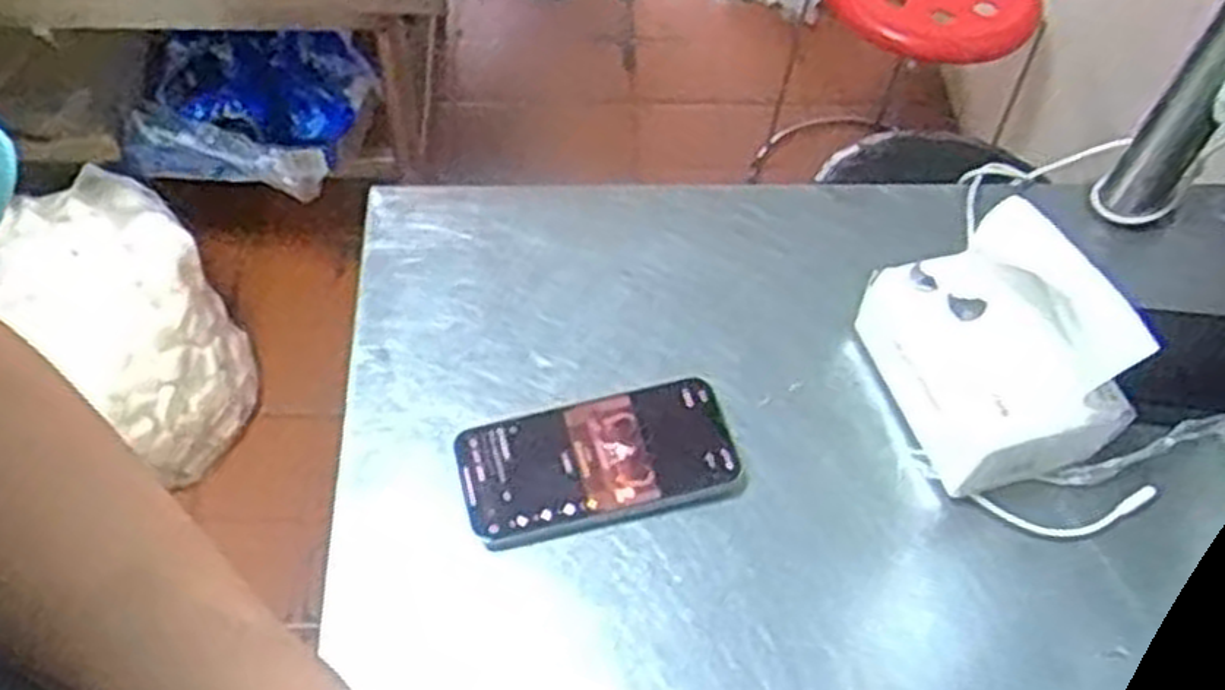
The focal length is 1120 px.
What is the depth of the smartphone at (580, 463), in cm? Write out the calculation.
Edges: (462, 494), (729, 432)
Actual size parallel to the image plane ≈ 14.3 cm
Size in pixels = √((729 - 462)² + (494 - 432)²) = 274 px
Distance from the camera = focal length × actual size / size in pixels = 1120 × 14.3 / 274 = 58.5 cm
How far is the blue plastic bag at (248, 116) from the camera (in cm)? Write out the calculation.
Edges: (124, 121), (371, 119)
Actual size parallel to the image plane ≈ 32.3 cm
Size in pixels = √((371 - 124)² + (121 - 119)²) = 247 px
Distance from the camera = focal length × actual size / size in pixels = 1120 × 32.3 / 247 = 146.5 cm
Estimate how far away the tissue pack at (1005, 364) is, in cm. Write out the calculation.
Edges: (968, 235), (1094, 455)
Actual size parallel to the image plane ≈ 13.5 cm
Size in pixels = √((1094 - 968)² + (455 - 235)²) = 254 px
Distance from the camera = focal length × actual size / size in pixels = 1120 × 13.5 / 254 = 59.5 cm
